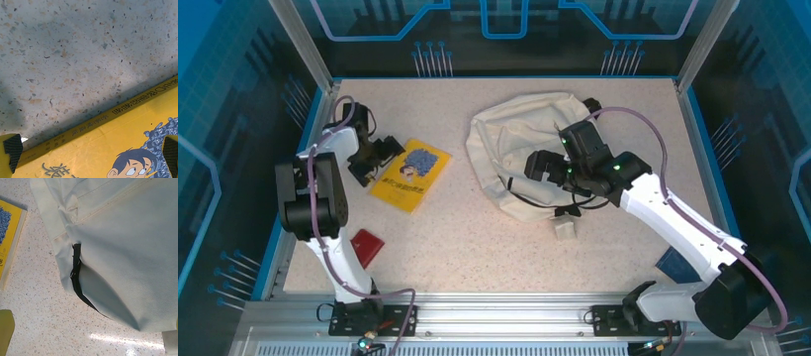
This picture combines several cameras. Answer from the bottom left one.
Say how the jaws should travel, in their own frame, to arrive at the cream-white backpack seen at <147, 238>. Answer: 6.4 cm to the right, 0.4 cm up and 12.1 cm forward in the hand's frame.
